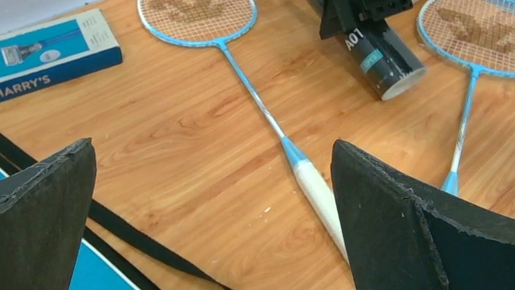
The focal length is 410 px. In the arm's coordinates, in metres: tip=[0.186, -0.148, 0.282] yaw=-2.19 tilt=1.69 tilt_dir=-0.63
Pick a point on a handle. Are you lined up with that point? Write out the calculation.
Handle: at (310, 179)
Where the gripper would land if it went straight down: below the image
Offset right in the image ≈ 0.097 m
Offset up in the image ≈ 0.159 m
Image right, in the arm's axes = (cos(yaw), sin(yaw)) = (cos(-2.19), sin(-2.19)) = (-0.580, -0.814)
Image up, in the arm's axes = (-sin(yaw), cos(yaw)) = (0.814, -0.580)
Move = offset right × image right + offset up × image up = 0.097 × (-0.580, -0.814) + 0.159 × (0.814, -0.580) = (0.073, -0.171) m
Target = tip + move = (0.186, -0.148) + (0.073, -0.171) = (0.259, -0.319) m
Distance to move = √(0.073² + (-0.171)²) = 0.186 m
Lined up (within 0.02 m)? 0.186 ≥ 0.02, so no
